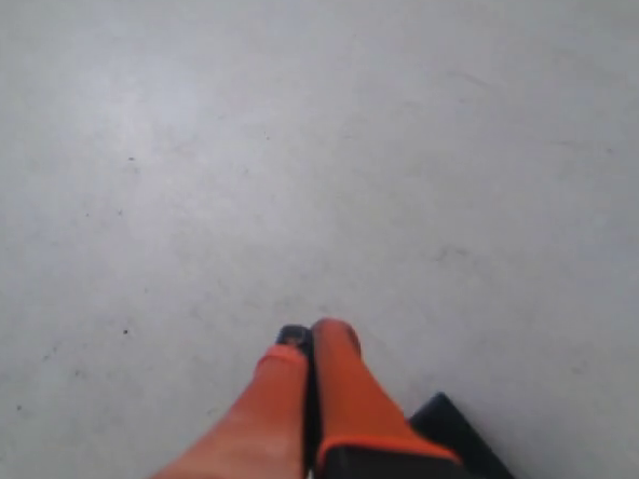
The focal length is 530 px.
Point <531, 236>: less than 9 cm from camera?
No.
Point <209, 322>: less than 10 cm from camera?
No.
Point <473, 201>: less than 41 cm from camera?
Yes.
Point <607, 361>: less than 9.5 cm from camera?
No.
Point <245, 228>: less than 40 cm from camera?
Yes.
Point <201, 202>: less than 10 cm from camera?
No.
